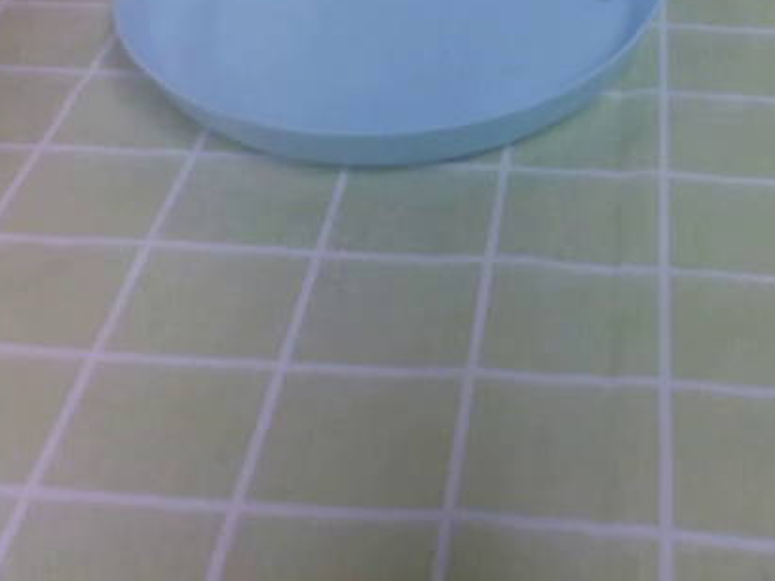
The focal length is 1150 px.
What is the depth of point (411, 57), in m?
0.403
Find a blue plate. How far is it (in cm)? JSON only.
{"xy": [386, 2], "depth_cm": 43.1}
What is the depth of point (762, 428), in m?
0.284
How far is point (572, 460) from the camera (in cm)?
27.7
